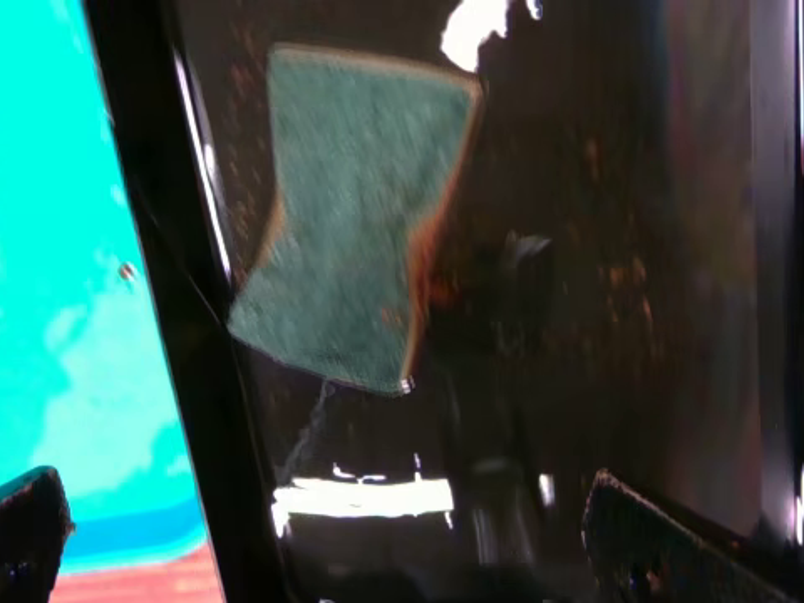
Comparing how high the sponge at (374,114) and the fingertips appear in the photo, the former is higher.
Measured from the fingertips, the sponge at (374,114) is 9.6 centimetres away.
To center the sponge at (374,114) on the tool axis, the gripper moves 1.3 centimetres to the right and 5.6 centimetres up.
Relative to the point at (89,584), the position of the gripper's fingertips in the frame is higher.
